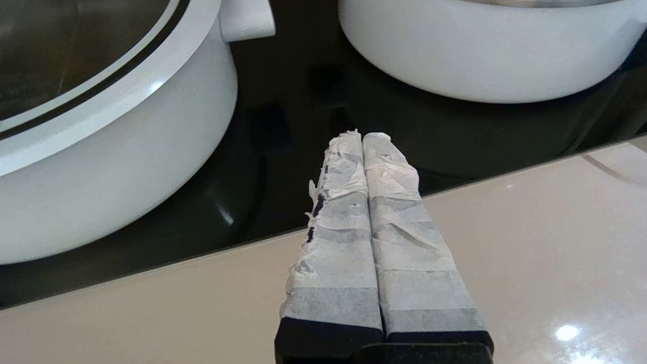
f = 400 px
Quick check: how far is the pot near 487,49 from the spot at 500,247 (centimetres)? 16.0 cm
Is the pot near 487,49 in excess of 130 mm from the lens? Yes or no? yes
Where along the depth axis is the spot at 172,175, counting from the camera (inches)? 11.9 in
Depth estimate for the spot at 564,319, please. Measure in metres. 0.260 m
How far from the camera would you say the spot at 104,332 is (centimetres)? 27.0 cm
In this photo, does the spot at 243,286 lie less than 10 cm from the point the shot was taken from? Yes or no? no
